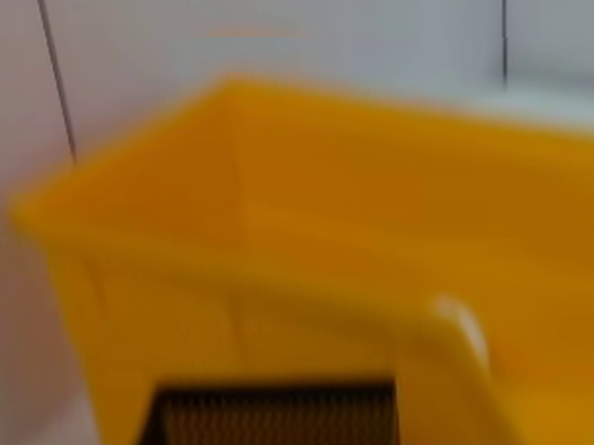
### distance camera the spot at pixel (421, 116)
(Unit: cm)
48.0

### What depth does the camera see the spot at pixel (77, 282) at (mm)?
446

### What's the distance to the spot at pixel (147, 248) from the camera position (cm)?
41.0

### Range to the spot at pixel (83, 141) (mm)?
515

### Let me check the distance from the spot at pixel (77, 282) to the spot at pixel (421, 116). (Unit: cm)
14.9

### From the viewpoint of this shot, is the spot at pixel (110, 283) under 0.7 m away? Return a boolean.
true

